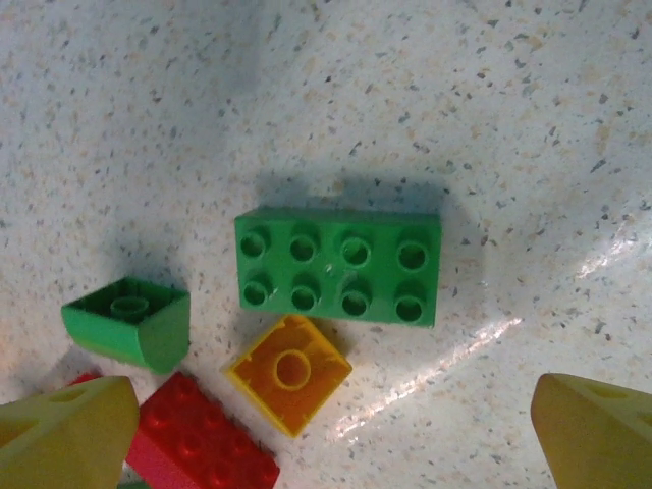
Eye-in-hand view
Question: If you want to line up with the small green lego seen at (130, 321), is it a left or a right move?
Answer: Left.

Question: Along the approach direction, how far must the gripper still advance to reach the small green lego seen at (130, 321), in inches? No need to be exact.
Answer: 2 in.

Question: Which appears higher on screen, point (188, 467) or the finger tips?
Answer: The finger tips.

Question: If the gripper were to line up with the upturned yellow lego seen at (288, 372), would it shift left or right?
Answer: Left.

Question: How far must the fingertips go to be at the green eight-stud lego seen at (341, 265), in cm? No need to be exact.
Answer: 4 cm.

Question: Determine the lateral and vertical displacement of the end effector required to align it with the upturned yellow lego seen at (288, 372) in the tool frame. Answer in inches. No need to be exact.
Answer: 1 in left / 1 in down.

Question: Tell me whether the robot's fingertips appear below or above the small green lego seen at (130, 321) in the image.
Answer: Below.

